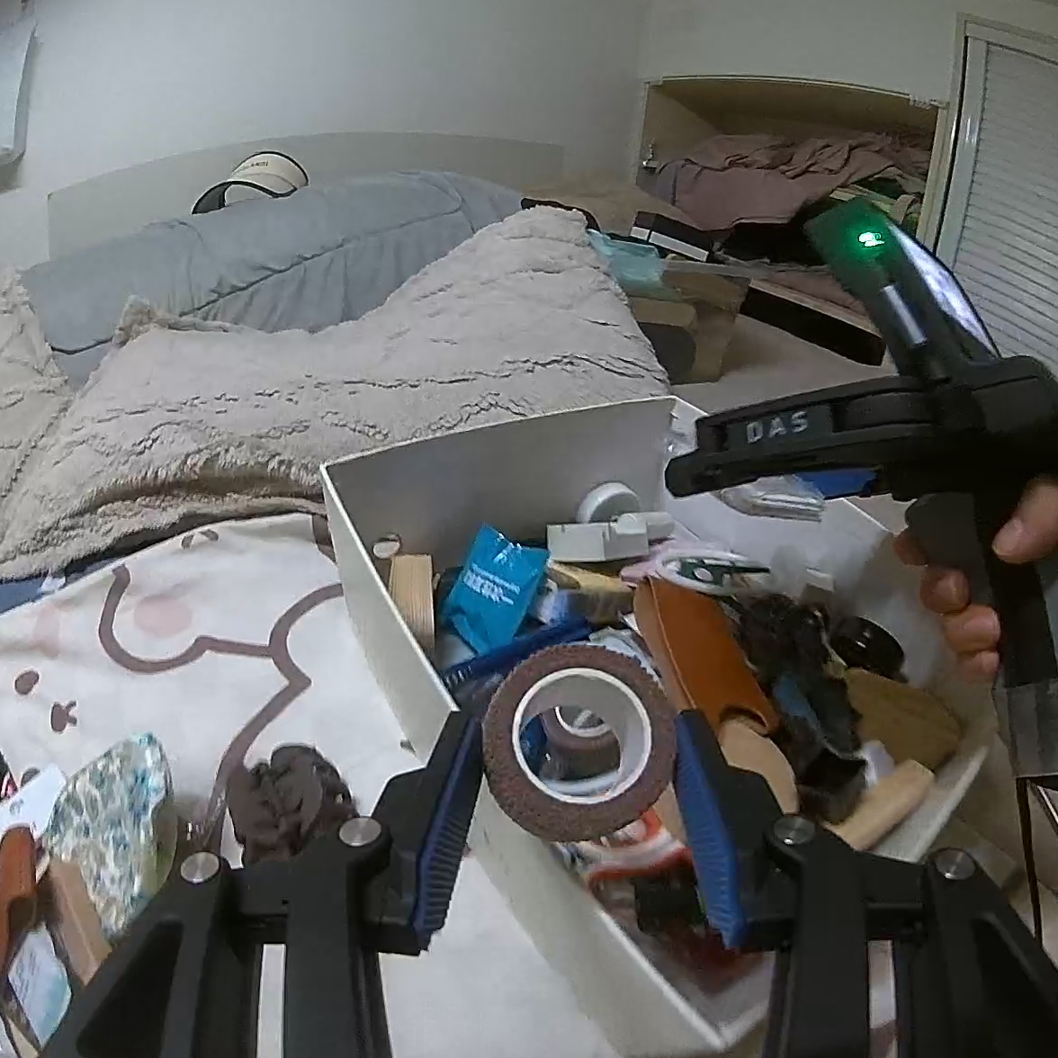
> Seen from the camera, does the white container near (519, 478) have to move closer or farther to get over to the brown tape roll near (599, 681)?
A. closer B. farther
A
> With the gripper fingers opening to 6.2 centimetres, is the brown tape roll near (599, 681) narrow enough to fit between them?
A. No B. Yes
B
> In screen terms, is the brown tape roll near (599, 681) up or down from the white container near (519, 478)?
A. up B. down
B
